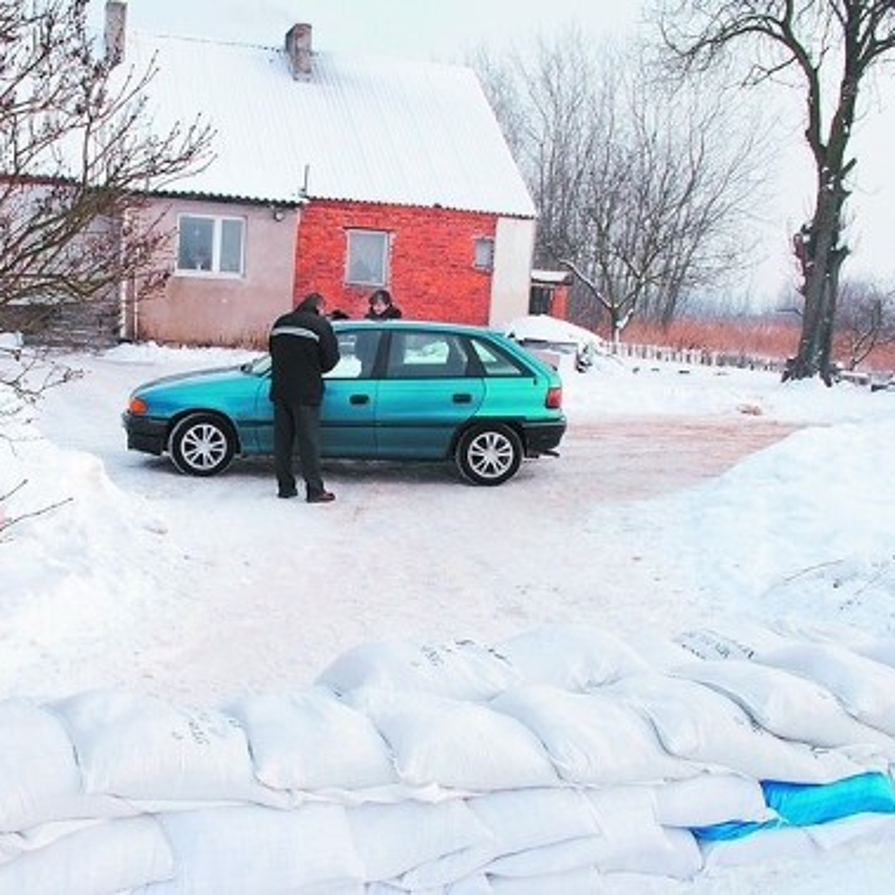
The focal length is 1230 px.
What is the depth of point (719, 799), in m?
3.646
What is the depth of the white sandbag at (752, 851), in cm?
373.8
